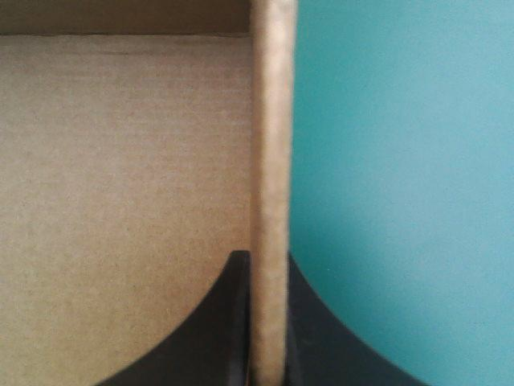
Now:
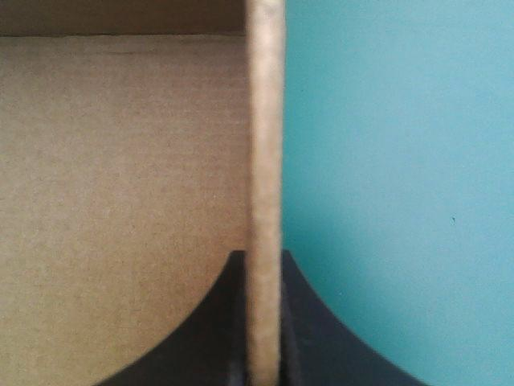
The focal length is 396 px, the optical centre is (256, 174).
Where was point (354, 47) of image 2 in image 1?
[426, 42]
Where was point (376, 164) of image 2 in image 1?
[439, 166]
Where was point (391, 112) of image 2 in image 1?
[461, 114]
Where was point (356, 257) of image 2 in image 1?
[409, 260]
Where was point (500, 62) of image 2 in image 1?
out of view
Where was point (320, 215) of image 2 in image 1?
[374, 213]
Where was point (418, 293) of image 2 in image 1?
[473, 305]
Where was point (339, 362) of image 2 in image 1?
on the gripper
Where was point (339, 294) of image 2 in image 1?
[387, 296]
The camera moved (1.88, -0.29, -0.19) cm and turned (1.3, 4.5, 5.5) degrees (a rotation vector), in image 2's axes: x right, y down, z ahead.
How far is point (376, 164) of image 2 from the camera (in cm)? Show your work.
In image 1: (439, 166)
Lens distortion: small
With the camera's turn undone = (439, 166) rotated by (-1.3, -4.5, -5.5) degrees = (401, 160)
Parallax in x = 401 - 376 = 25 px
Pixels from centre = 401 - 256 = 145 px
Depth = (focal length × move right - pixels from centre × move ahead) / parallax = (396 × 1.88 - 145 × (-0.19)) / 25 = (744.48 - (-27.55)) / 25 = 772.03 / 25 = 30.9 cm
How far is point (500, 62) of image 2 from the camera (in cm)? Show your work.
In image 1: out of view, so can't triangulate
Depth by eye ≈ 30.9 cm
